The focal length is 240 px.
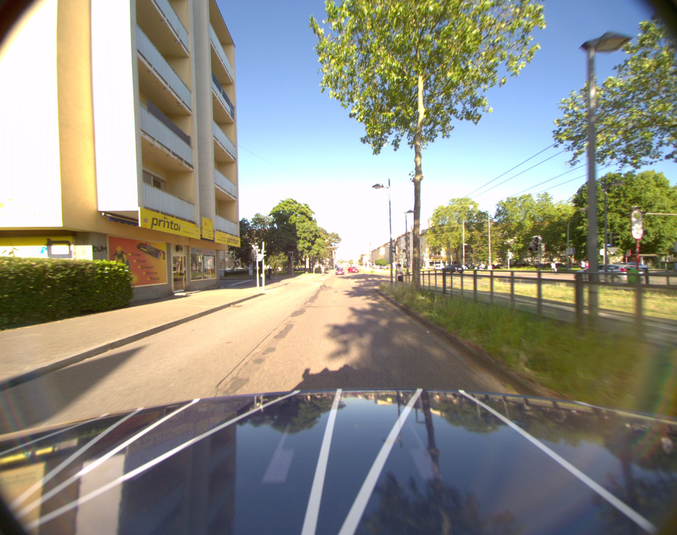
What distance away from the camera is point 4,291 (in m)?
5.73

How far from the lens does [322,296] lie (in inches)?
527

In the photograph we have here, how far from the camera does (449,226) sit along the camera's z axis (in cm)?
6900

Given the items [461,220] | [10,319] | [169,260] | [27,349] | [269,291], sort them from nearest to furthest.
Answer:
[27,349] → [10,319] → [169,260] → [269,291] → [461,220]

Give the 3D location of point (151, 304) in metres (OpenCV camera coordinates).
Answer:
(-8.44, 1.54, 10.65)

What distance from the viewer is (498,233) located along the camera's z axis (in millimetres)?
52420

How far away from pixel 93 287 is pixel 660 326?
1590 cm

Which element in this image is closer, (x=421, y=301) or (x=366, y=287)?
(x=421, y=301)

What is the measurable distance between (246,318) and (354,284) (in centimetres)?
1430

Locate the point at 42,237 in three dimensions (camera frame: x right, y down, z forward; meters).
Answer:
(-10.79, -1.18, 8.62)

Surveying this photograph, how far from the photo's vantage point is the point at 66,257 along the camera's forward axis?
8.80 meters

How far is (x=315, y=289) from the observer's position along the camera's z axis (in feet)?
57.2

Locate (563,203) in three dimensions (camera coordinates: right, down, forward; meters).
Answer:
(60.45, -18.06, 64.15)

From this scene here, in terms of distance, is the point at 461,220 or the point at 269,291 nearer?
the point at 269,291

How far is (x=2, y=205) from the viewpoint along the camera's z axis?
7554 millimetres

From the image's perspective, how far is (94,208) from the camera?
876 cm

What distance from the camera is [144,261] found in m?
11.4

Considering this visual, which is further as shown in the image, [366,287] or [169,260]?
[366,287]

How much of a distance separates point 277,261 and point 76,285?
6324 centimetres

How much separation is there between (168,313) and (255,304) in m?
3.41

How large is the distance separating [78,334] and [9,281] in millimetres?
2094

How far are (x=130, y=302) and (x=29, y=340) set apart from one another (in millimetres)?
3888

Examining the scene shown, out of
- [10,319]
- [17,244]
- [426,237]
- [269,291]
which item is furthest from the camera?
[426,237]
